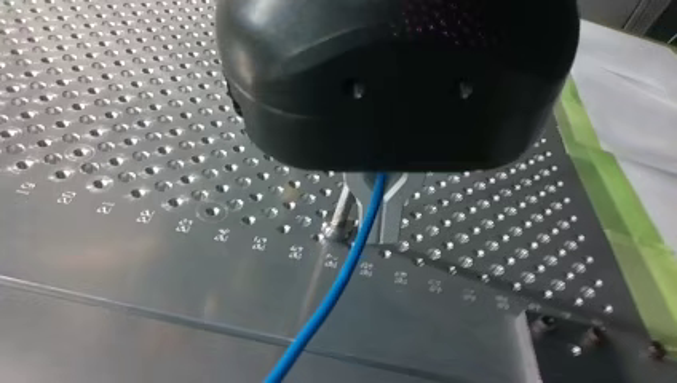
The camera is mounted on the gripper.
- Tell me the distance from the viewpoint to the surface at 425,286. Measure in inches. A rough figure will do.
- 11 in
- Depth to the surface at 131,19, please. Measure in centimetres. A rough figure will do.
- 40 cm
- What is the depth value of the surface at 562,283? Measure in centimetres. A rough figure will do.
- 30 cm
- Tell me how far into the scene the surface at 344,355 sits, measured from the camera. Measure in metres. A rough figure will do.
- 0.22 m
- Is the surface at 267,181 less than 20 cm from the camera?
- no
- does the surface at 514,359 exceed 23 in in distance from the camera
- no
